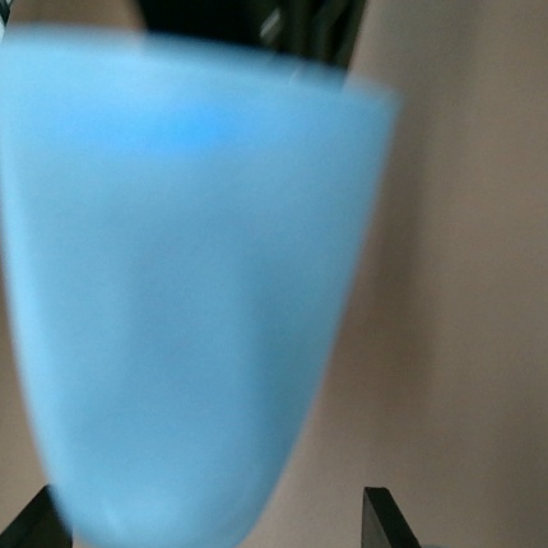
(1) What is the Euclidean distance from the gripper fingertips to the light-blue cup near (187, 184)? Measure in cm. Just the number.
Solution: 10.1
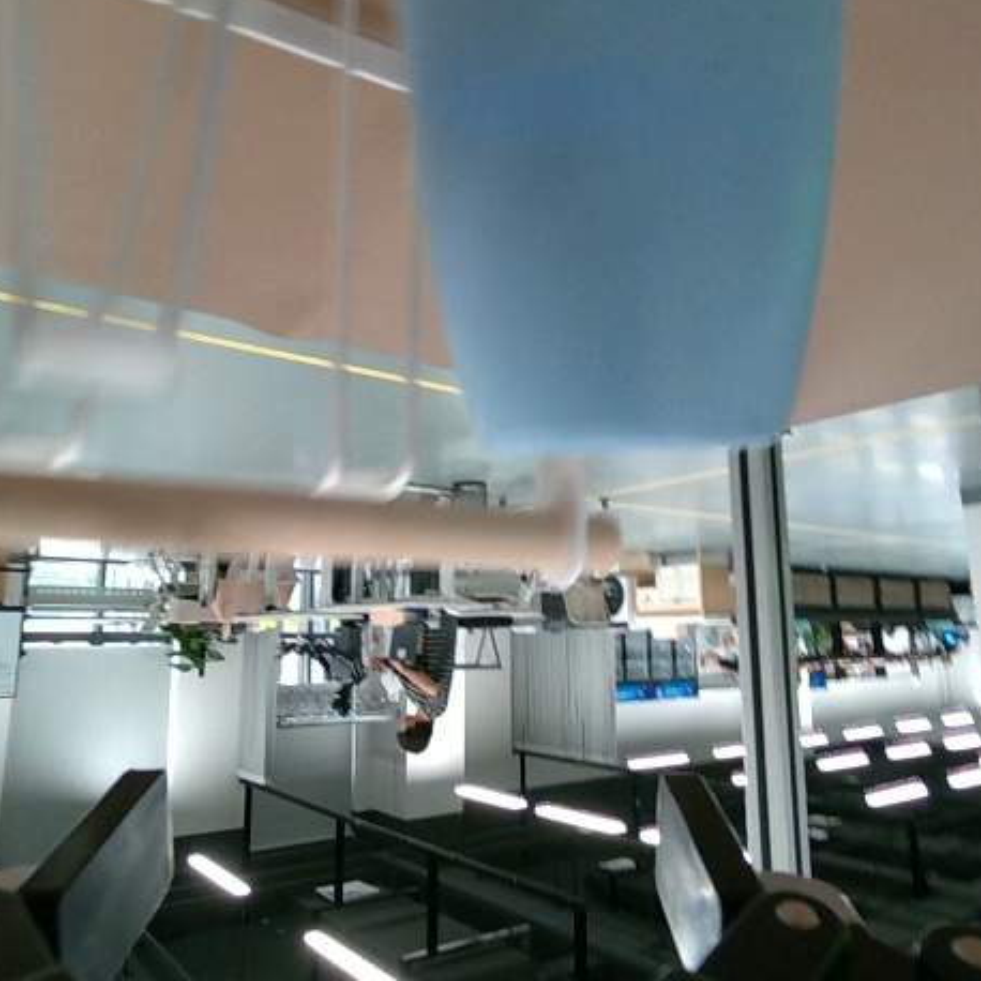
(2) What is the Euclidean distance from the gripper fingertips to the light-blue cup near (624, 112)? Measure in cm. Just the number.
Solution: 14.4
